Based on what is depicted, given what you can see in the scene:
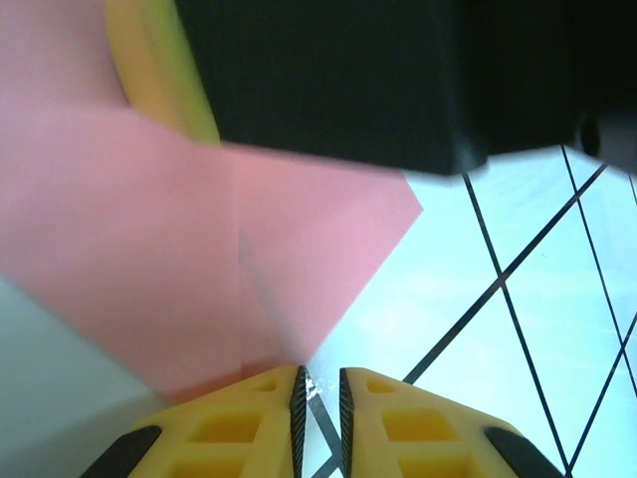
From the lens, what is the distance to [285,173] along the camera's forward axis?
4.08 inches

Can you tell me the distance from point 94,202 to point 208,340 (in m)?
0.037

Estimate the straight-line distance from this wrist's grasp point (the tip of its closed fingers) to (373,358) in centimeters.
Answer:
2.7

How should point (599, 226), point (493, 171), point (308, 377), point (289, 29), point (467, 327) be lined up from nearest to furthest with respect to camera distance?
1. point (289, 29)
2. point (308, 377)
3. point (467, 327)
4. point (493, 171)
5. point (599, 226)

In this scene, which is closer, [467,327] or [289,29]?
[289,29]

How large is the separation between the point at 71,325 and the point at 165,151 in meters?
0.039

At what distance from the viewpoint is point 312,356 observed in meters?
0.103

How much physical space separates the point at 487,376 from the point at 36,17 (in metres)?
0.168

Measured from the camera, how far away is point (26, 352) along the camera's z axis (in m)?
0.068

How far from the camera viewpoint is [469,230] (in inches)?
5.98

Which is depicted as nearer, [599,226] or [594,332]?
[594,332]

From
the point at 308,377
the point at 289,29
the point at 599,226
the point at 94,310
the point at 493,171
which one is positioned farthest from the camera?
the point at 599,226

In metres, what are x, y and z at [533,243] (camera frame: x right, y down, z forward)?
(0.102, 0.001, 0.183)

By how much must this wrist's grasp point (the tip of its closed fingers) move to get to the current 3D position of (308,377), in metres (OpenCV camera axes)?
(-0.004, 0.001, 0.008)

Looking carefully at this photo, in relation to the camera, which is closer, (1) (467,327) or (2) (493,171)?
(1) (467,327)

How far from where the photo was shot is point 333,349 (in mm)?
107

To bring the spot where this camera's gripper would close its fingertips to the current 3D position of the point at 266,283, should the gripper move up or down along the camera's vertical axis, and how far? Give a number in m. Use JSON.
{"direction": "up", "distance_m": 0.024}

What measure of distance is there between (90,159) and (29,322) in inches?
1.25

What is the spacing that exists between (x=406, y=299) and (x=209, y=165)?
74 mm

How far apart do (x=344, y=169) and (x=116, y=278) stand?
68mm

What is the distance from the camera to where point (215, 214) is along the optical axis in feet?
0.298

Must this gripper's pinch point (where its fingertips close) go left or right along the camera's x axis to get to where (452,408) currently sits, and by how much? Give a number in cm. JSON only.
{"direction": "right", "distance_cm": 2.3}

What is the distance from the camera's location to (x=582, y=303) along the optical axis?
209mm

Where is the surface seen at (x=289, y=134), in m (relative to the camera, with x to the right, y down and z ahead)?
(-0.004, -0.014, 0.052)

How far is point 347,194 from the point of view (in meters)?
0.116

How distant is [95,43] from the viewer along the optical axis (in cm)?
7.9

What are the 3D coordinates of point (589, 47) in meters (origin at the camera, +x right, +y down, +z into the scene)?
(0.031, -0.022, 0.044)
